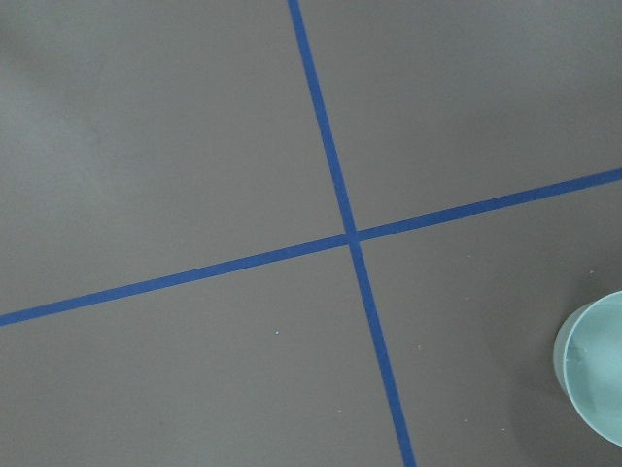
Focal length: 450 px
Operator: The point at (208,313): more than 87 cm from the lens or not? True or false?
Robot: false
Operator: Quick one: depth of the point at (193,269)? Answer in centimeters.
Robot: 42.4
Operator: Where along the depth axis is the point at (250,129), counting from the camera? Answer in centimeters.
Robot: 43.1
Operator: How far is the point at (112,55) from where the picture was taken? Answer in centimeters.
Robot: 45.0
